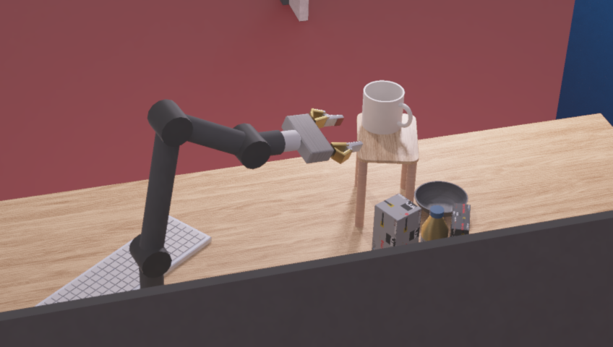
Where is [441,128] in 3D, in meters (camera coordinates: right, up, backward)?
(0.523, 0.175, -4.995)

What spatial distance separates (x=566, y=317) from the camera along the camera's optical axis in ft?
7.51

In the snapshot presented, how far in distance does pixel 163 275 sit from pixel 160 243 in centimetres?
8.9

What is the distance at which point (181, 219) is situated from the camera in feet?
9.58

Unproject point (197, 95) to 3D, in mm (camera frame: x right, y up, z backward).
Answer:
(-435, 314, -5149)

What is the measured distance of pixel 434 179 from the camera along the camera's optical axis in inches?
120.95

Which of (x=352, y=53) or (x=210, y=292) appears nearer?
(x=210, y=292)

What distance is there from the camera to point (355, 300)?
211.6cm

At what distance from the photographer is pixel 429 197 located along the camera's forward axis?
2999mm

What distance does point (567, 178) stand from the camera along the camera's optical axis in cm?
309.1

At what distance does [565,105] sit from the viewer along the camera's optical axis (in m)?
4.66

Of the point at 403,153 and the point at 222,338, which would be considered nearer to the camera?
the point at 222,338

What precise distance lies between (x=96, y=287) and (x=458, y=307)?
857 millimetres

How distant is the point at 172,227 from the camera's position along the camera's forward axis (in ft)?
9.40

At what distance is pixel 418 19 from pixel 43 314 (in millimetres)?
3976

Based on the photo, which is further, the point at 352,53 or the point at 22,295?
the point at 352,53

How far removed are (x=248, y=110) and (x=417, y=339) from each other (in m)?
2.94
